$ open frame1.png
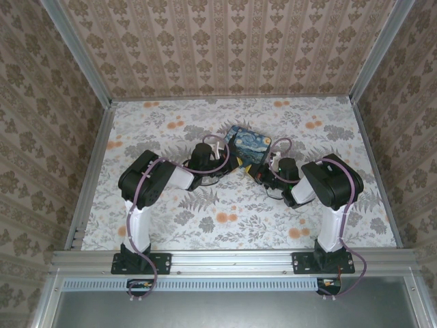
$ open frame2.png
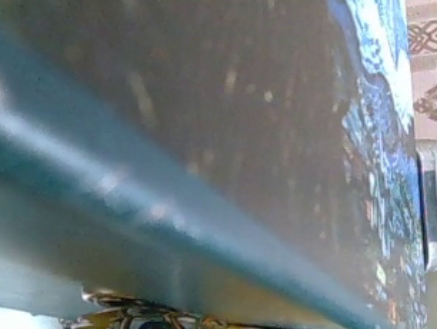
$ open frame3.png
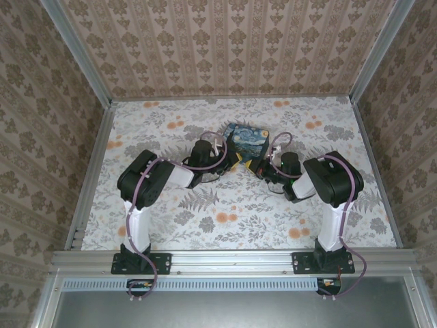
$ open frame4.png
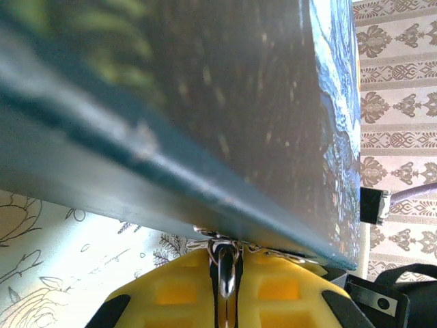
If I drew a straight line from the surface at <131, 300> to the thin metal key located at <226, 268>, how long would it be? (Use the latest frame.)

roughly 24mm

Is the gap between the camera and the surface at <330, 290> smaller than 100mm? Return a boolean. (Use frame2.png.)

true

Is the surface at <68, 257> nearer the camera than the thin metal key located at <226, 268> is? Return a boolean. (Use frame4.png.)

false

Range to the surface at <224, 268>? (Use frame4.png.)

Estimated at 70mm.

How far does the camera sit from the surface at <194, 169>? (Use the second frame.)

About 44mm.

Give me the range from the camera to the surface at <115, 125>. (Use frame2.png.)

Its depth is about 36mm.

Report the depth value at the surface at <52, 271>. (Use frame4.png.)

89mm, roughly.

